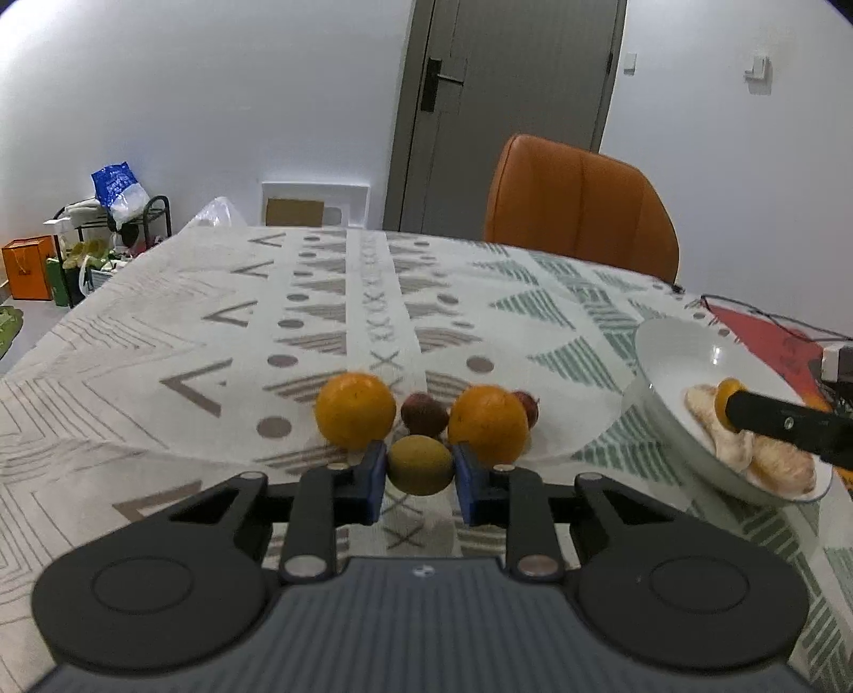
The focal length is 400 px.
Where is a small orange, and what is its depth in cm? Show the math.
Pixel: (353, 408)
Edges: (318, 427), (390, 391)
Size in the image = sqrt((390 - 318)^2 + (427 - 391)^2) = 80 px
Physical size ≈ 4.0 cm
Distance from the camera = focal length * physical size / size in the image = 400 * 4.0 / 80 = 20.0 cm
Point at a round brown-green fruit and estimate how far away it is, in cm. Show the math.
Pixel: (419, 460)
Edges: (419, 495), (422, 435)
Size in the image = sqrt((422 - 419)^2 + (495 - 435)^2) = 60 px
Physical size ≈ 2.1 cm
Distance from the camera = focal length * physical size / size in the image = 400 * 2.1 / 60 = 14.0 cm
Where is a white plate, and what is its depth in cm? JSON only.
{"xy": [680, 354], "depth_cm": 29.5}
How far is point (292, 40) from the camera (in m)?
1.15
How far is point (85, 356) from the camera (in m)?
0.21
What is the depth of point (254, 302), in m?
0.29
